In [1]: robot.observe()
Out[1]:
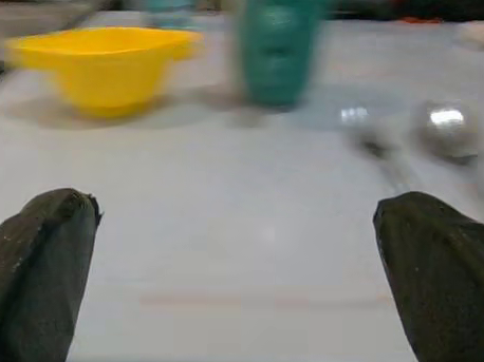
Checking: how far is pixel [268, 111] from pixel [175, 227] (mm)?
169
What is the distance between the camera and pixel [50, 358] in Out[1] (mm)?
69
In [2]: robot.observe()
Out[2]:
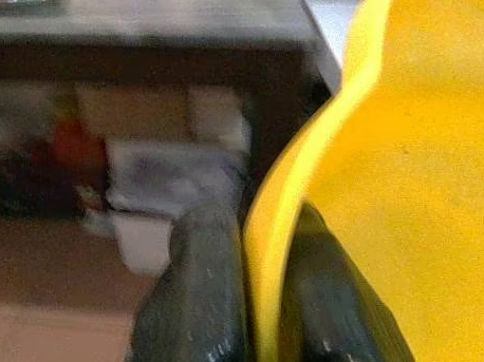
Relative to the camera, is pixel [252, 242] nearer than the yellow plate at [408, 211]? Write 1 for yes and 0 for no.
1
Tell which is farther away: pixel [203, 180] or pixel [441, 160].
pixel [203, 180]
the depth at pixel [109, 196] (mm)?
1023
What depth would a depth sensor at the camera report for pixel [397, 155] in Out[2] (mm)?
130
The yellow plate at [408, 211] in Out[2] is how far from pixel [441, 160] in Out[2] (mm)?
19
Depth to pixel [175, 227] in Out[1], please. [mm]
201
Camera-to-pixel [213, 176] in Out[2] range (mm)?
1086
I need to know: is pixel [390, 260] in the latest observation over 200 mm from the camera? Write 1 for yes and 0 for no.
0
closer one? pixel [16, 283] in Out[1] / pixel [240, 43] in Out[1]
pixel [16, 283] in Out[1]
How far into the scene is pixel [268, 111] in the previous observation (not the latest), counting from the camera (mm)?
342
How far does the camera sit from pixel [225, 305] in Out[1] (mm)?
157
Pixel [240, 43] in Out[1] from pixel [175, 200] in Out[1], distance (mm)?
185
